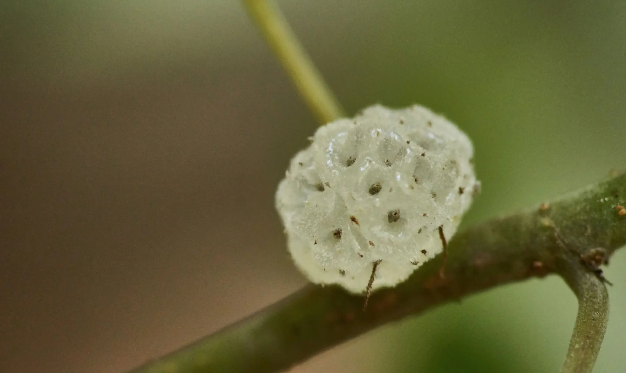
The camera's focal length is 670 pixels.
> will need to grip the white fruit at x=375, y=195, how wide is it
1.1 cm
